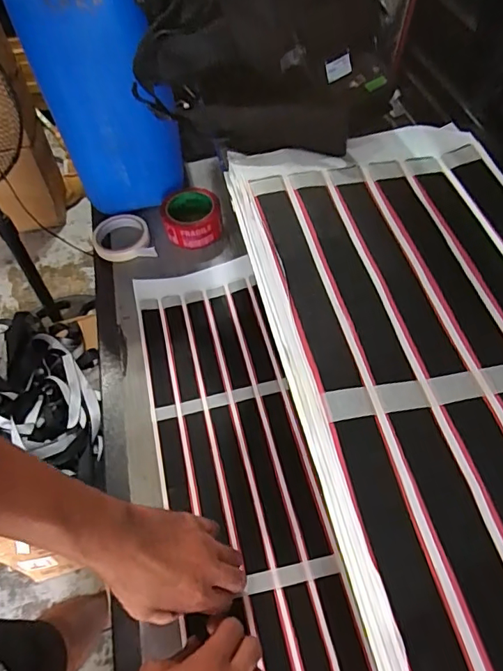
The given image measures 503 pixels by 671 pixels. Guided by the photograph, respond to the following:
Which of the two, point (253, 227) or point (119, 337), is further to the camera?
point (119, 337)

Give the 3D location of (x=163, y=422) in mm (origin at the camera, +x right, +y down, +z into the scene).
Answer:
(-116, 114, 632)

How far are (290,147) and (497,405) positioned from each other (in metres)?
0.293

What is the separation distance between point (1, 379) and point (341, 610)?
909 millimetres

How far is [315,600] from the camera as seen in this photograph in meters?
0.497

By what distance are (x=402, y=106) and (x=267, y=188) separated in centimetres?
21.5

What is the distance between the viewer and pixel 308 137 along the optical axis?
1.429 ft

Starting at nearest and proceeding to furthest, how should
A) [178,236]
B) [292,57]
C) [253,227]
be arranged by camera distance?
[253,227] → [292,57] → [178,236]

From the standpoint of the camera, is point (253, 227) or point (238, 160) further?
point (238, 160)

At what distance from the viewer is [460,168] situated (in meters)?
0.413

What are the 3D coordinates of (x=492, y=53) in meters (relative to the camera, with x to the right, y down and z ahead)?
(0.197, -0.230, 0.393)

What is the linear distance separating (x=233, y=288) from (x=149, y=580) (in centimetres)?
44.6

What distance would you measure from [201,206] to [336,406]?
0.629 metres

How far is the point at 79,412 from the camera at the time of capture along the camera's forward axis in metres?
1.026

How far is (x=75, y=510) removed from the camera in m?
0.394

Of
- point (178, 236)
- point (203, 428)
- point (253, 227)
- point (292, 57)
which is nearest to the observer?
point (253, 227)

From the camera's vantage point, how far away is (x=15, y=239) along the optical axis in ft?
4.367

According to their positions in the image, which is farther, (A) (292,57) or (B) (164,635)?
(B) (164,635)

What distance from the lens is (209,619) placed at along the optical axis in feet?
1.559

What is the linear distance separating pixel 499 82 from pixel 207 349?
0.453 metres

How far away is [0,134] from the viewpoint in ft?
3.471

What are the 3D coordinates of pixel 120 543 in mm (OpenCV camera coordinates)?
(-112, 177, 411)

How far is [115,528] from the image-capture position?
16.23 inches
